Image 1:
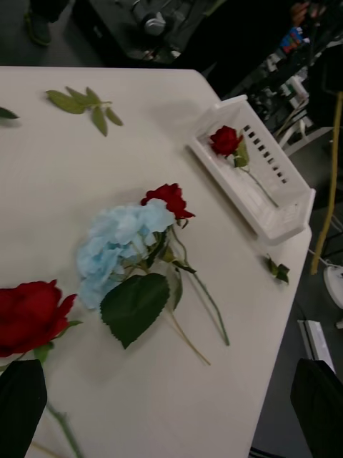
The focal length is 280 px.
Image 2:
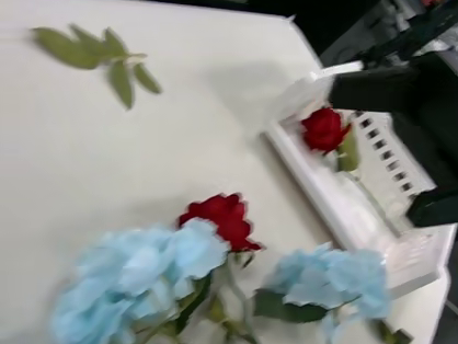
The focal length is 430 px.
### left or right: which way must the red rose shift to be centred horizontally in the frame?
left

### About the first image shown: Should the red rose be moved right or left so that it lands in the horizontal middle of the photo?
right

